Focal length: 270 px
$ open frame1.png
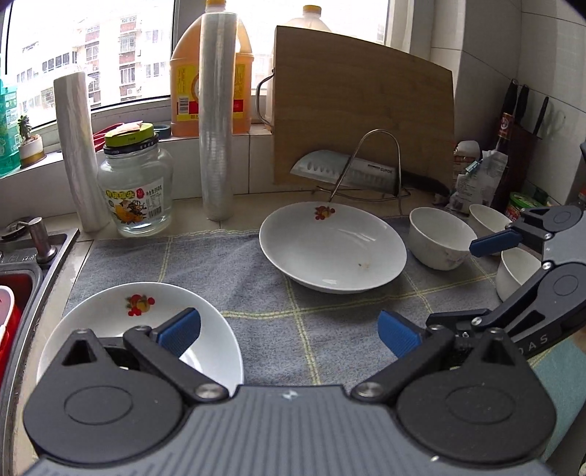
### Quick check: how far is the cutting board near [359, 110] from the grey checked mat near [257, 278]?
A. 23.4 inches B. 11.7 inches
B. 11.7 inches

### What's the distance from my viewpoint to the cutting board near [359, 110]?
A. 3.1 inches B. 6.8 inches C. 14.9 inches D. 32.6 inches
C. 14.9 inches

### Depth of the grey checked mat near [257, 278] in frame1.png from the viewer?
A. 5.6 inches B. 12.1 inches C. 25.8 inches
B. 12.1 inches

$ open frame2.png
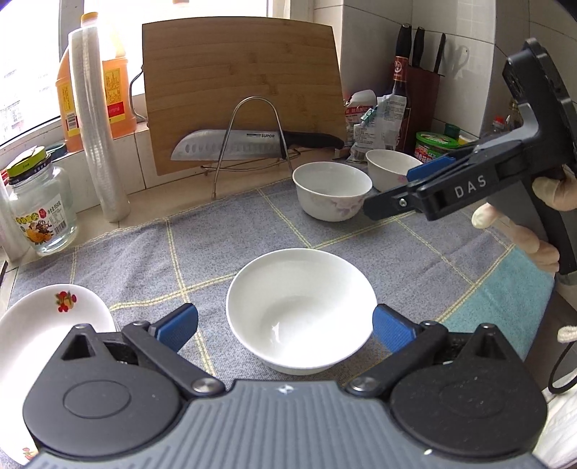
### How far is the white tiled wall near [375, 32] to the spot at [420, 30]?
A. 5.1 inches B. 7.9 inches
A. 5.1 inches

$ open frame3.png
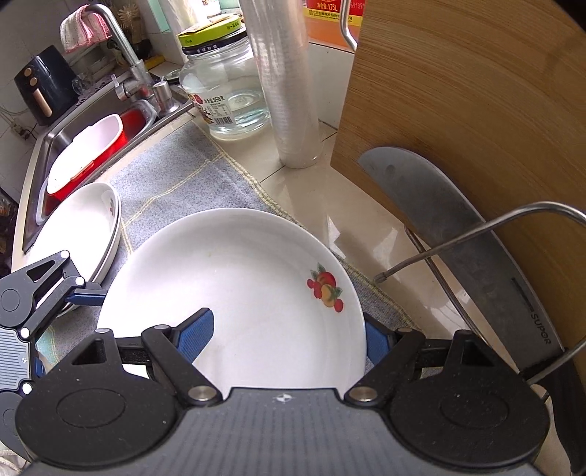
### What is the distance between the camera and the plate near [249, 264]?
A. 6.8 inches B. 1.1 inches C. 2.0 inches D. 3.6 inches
A. 6.8 inches

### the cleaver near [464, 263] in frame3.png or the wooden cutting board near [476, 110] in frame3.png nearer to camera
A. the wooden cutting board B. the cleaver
A. the wooden cutting board

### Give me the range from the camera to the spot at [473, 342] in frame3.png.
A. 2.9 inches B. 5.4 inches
A. 2.9 inches

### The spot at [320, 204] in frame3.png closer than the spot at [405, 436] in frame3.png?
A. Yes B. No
B. No

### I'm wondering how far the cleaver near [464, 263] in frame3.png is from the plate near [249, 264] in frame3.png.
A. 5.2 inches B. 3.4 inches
A. 5.2 inches

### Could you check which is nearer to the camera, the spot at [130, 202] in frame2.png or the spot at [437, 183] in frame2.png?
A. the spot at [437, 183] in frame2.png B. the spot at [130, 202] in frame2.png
A. the spot at [437, 183] in frame2.png

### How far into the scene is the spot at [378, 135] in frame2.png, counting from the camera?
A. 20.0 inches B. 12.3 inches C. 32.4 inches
A. 20.0 inches

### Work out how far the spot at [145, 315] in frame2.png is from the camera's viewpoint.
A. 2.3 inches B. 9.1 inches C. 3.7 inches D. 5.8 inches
B. 9.1 inches

